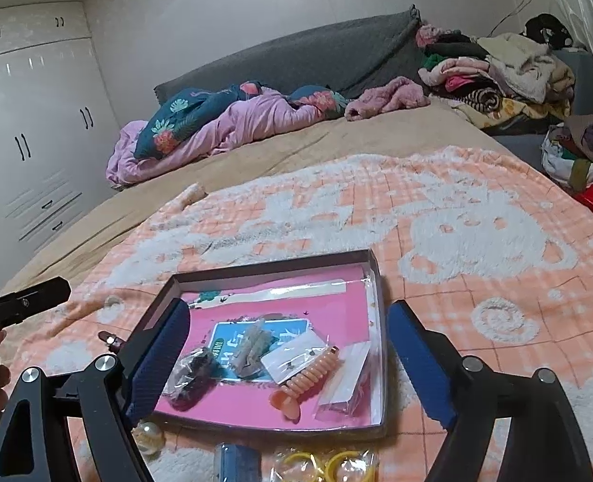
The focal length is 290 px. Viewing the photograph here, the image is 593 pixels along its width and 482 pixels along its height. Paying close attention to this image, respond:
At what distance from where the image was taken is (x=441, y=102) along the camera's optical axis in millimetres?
1237

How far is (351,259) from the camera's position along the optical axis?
365 mm

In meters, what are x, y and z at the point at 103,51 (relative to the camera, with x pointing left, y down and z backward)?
(1.960, -1.907, -2.006)

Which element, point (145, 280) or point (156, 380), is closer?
point (156, 380)

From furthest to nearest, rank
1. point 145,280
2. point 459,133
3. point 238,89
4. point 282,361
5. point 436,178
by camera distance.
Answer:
point 238,89, point 459,133, point 436,178, point 145,280, point 282,361

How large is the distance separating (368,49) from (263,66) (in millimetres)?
755

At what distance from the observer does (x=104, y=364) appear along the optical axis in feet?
0.223

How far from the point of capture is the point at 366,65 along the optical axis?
64.97 inches

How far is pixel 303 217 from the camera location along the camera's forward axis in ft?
1.837

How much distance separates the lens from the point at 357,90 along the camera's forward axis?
5.692 ft

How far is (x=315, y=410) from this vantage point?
0.226 meters

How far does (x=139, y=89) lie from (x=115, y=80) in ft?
1.190

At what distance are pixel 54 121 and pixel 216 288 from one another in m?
2.593

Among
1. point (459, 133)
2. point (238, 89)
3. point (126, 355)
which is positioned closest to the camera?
point (126, 355)

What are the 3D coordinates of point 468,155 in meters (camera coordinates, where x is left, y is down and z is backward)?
(-0.408, -0.196, -0.583)

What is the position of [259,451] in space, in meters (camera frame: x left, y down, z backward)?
(0.031, 0.187, -0.208)

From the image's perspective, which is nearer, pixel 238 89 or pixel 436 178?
pixel 436 178

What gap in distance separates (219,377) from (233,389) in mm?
26

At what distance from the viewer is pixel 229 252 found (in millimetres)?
514

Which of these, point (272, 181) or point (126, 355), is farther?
point (272, 181)

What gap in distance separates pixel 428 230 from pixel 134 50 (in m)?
2.920

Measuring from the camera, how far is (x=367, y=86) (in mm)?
1707

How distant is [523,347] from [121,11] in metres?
3.367
